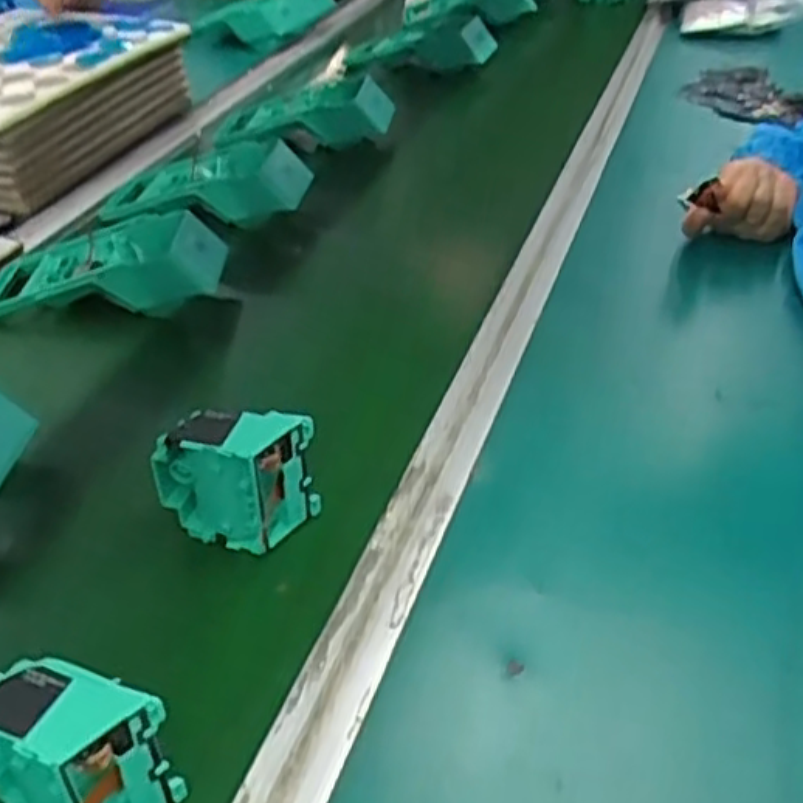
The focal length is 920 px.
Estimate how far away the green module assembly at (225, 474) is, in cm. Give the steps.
Edges: (157, 495), (320, 495)
Actual span: about 9.0 cm
Span in pixels = 320 - 157 = 163 px
Distance from the camera = focal length * actual span / span in pixels = 920 * 9.0 / 163 = 50.8 cm
